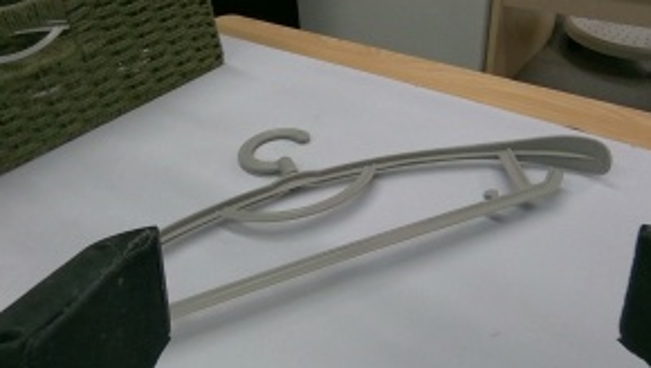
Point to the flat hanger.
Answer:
(380,203)

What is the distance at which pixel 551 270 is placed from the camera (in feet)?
0.93

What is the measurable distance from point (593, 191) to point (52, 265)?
0.38 metres

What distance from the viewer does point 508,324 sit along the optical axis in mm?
258

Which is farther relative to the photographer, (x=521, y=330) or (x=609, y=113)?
(x=609, y=113)

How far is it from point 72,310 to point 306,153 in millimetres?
347

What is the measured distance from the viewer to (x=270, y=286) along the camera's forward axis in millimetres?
278

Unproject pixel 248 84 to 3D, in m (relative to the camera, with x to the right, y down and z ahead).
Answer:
(-0.080, -0.104, 0.524)

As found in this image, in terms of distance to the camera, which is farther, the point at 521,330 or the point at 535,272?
the point at 535,272

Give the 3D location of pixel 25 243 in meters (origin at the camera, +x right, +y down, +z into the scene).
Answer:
(-0.214, 0.043, 0.357)

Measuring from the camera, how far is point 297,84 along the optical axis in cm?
51.2

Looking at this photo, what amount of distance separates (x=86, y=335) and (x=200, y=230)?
0.28 meters

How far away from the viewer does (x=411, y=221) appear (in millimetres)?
331

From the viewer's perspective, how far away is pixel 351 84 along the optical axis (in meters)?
0.50

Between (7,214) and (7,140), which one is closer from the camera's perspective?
(7,214)

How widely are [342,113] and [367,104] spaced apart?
2.6cm

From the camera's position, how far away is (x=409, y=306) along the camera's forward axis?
0.904 feet

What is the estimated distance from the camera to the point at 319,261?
28.8 cm
